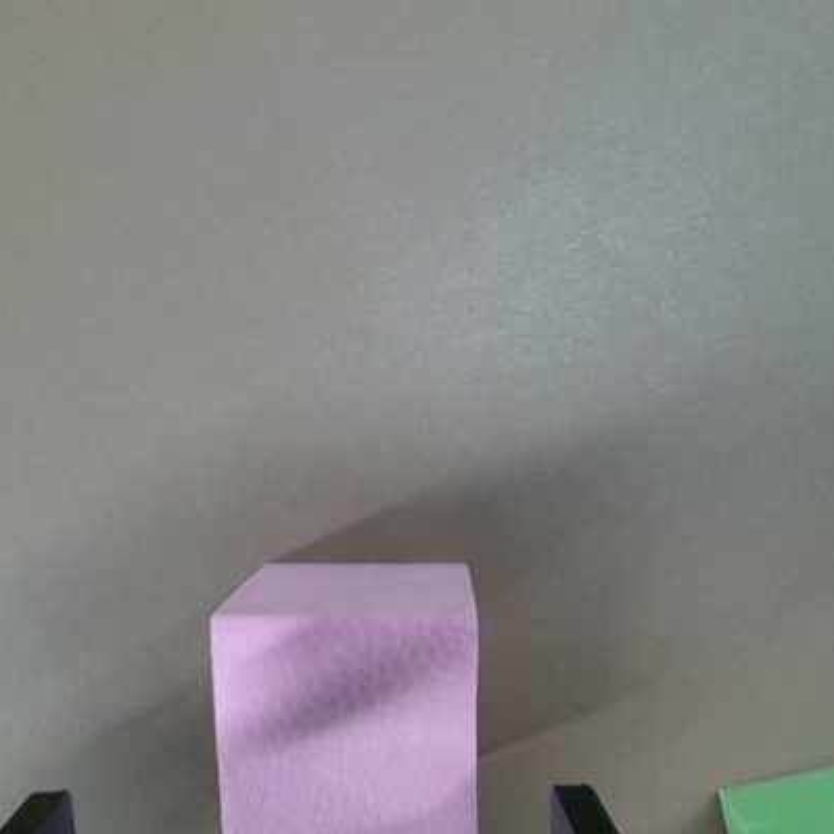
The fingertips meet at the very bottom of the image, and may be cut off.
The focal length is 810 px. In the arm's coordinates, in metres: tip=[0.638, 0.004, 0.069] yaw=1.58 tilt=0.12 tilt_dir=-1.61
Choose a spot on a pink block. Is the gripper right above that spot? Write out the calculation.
Pink block: pixel (343, 659)
Where the gripper would land: (327, 766)
Gap right in the image ~ 0.004 m
Gap up in the image ~ 0.025 m
Image right, in the arm's axes = (cos(yaw), sin(yaw)) = (cos(1.58), sin(1.58)) = (-0.009, 1.000)
Image up, in the arm's axes = (-sin(yaw), cos(yaw)) = (-1.000, -0.009)
Move = gap right * image right + gap up * image up = 0.004 * (-0.009, 1.000) + 0.025 * (-1.000, -0.009) = (-0.025, 0.004) m
New position = tip + move = (0.638, 0.004) + (-0.025, 0.004) = (0.613, 0.008) m
Distance to move = sqrt((-0.025)**2 + 0.004**2) = 0.025 m
Lined up (within 0.02 m)? 0.025 >= 0.02, so no
